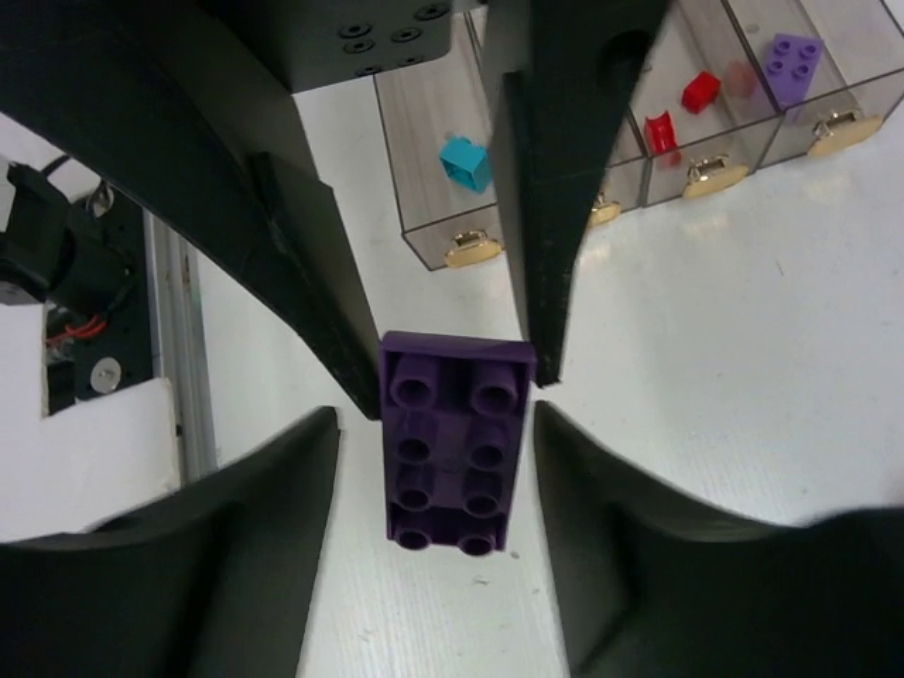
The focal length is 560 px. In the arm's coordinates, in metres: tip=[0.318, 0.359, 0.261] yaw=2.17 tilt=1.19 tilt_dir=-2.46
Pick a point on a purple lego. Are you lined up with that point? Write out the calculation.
Purple lego: at (454, 391)
Spot straight below the gripper: (435, 415)
Gap right in the image ≈ 0.011 m
Gap up in the image ≈ 0.000 m
Image right, in the arm's axes = (cos(yaw), sin(yaw)) = (cos(2.17), sin(2.17)) = (-0.564, 0.826)
Image up, in the arm's axes = (-sin(yaw), cos(yaw)) = (-0.826, -0.564)
Move = gap right · image right + gap up · image up = 0.011 · (-0.564, 0.826) + 0.000 · (-0.826, -0.564) = (-0.006, 0.009) m
New position = tip + move = (0.318, 0.359) + (-0.006, 0.009) = (0.312, 0.368) m
Length of the move = √((-0.006)² + 0.009²) = 0.011 m
Lined up (within 0.02 m)? 0.011 < 0.02, so yes
